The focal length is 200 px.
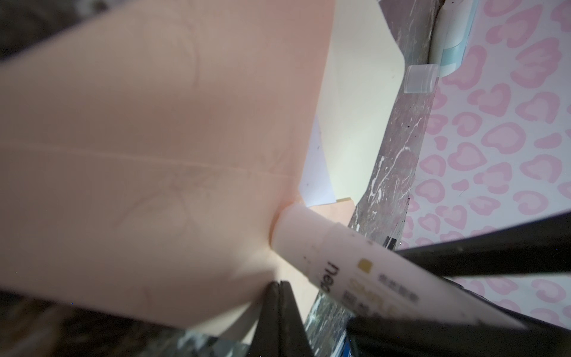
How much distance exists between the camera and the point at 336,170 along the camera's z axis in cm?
12.0

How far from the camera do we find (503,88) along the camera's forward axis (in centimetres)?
46.4

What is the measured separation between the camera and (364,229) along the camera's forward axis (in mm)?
227

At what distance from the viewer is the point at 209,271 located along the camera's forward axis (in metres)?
0.063

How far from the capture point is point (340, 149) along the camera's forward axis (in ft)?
0.384

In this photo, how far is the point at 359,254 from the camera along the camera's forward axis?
6.7 centimetres

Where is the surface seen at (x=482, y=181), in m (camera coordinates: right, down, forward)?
(0.542, 0.009, 0.528)

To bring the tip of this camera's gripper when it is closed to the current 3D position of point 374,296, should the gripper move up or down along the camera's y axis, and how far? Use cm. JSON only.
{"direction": "up", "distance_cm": 1.7}

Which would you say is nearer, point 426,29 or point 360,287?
point 360,287

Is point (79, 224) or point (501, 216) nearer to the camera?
point (79, 224)

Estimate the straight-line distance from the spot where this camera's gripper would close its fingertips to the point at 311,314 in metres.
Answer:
0.078

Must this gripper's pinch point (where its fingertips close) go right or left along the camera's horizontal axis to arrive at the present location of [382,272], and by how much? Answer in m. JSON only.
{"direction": "right", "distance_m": 0.033}

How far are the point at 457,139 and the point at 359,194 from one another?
1.852 ft

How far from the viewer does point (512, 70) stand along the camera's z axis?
44.9cm

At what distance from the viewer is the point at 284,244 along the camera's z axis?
7.9 centimetres

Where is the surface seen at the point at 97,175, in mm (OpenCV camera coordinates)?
(-34, 0, 37)

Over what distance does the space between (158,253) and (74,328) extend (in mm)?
18

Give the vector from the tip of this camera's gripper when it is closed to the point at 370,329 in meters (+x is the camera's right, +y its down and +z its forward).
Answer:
(0.027, -0.010, -0.037)

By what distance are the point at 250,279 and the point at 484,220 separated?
2.436 feet

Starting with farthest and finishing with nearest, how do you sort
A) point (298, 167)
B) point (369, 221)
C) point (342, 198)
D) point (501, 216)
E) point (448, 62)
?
1. point (501, 216)
2. point (448, 62)
3. point (369, 221)
4. point (342, 198)
5. point (298, 167)

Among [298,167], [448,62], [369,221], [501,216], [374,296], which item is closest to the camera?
[374,296]

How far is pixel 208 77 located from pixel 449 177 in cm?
72.6

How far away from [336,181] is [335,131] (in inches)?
1.21

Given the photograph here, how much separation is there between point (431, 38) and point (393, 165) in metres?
0.172

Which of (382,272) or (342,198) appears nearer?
(382,272)

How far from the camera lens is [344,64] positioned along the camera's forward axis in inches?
3.81

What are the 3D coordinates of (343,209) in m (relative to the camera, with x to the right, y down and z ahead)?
(0.047, 0.021, 0.143)
